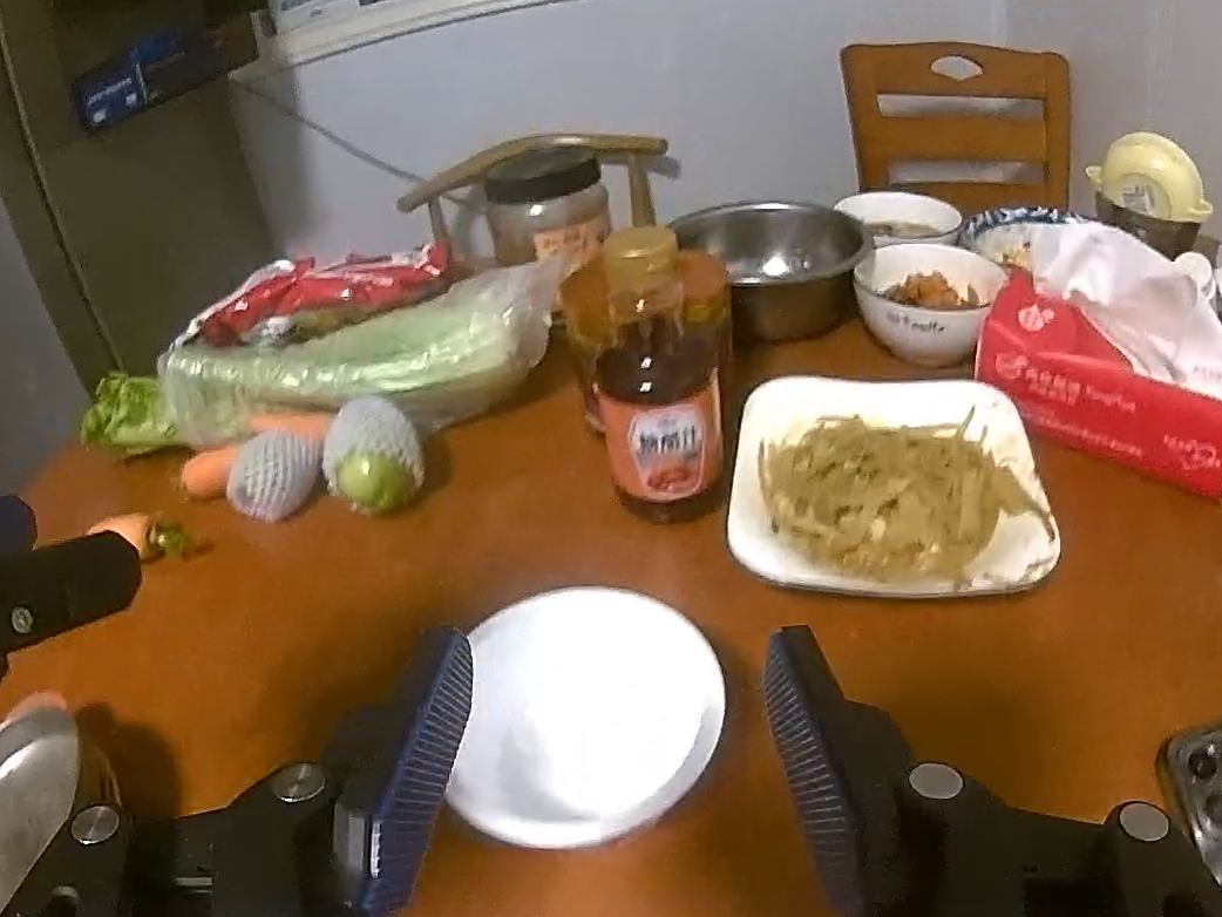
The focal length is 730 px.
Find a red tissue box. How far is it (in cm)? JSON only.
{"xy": [1064, 374], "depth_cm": 35.2}
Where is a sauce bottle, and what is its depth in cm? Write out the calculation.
Position in the image: (660, 406)
Opposite edges: (594, 378), (718, 369)
Size in the image = √((718 − 594)² + (378 − 369)²) = 124 px
Actual size ≈ 6.0 cm
Depth = focal length × actual size ÷ size in the image = 730 × 6.0 ÷ 124 = 35.3 cm
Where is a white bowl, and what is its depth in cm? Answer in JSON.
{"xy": [928, 337], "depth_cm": 43.4}
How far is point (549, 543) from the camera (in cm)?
38.9
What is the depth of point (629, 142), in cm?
124.5
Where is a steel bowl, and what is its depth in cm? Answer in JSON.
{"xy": [785, 284], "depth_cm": 46.5}
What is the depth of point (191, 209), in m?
1.08
